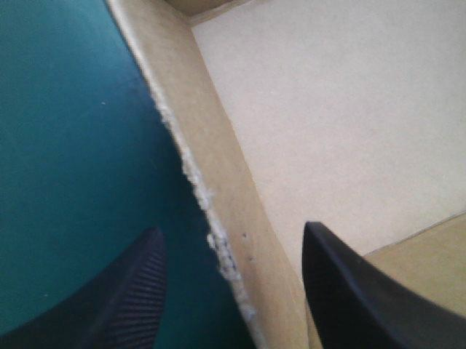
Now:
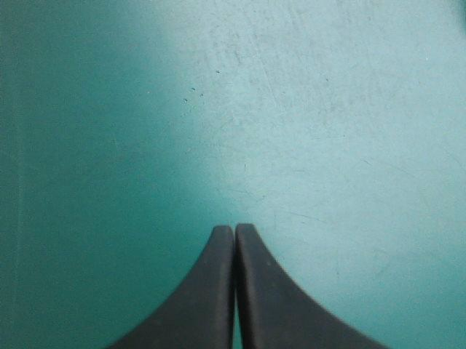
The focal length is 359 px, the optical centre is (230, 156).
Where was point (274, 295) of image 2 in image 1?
on the gripper
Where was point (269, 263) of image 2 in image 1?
on the gripper
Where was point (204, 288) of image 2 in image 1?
on the gripper
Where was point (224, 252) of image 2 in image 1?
on the gripper
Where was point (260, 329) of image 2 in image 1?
on the gripper
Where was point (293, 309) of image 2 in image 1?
on the gripper
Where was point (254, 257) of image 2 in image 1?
on the gripper
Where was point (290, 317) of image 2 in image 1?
on the gripper
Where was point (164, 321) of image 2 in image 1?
on the gripper
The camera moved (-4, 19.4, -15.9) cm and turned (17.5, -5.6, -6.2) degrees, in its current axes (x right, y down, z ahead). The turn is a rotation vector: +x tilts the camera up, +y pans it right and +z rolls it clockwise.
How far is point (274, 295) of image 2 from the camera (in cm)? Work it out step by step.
Match in image 1: it moves with the camera, so can't triangulate
Depth by eye ~ 7.6 cm
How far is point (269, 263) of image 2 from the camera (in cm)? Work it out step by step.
Match in image 1: it moves with the camera, so can't triangulate
Depth by eye ~ 9.0 cm
